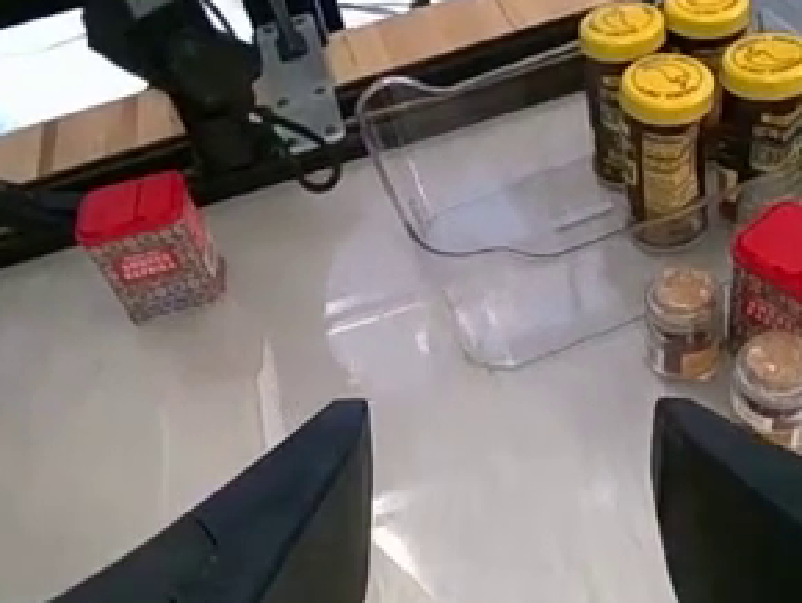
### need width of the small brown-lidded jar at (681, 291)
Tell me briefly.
The small brown-lidded jar at (681, 291) measures 3.6 cm across.

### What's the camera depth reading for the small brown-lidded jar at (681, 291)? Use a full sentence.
The depth of the small brown-lidded jar at (681, 291) is 45.5 cm.

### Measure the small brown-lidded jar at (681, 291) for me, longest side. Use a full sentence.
The actual length of the small brown-lidded jar at (681, 291) is close to 5.8 cm.

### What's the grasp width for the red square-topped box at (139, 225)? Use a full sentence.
The physical width of the red square-topped box at (139, 225) comes out to 6.8 cm.

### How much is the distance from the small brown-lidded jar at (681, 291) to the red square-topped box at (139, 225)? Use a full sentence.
Going straight from the small brown-lidded jar at (681, 291) to the red square-topped box at (139, 225) covers 31.9 cm.

